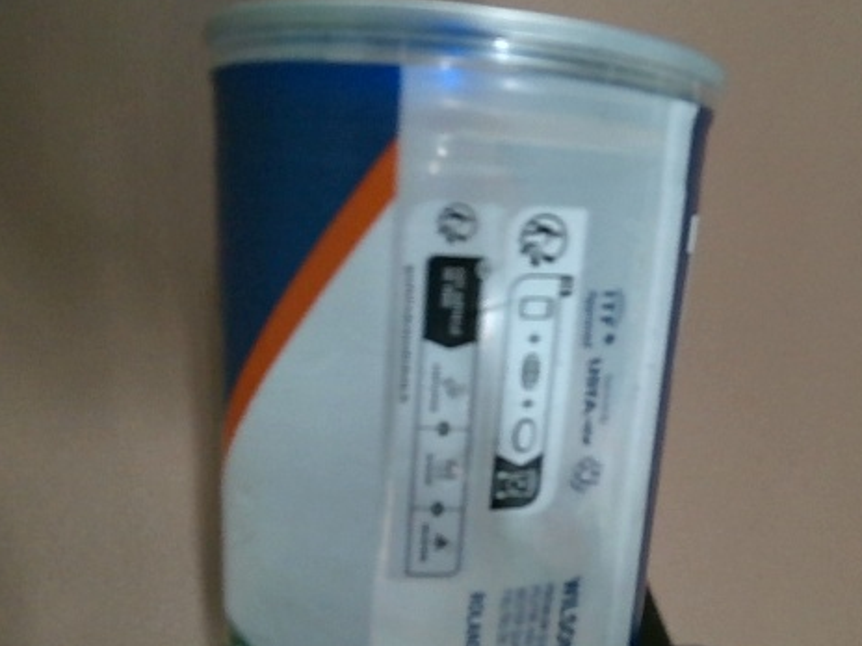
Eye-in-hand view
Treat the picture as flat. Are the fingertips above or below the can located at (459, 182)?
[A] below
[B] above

A

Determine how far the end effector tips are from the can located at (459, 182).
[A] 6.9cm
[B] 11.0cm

B

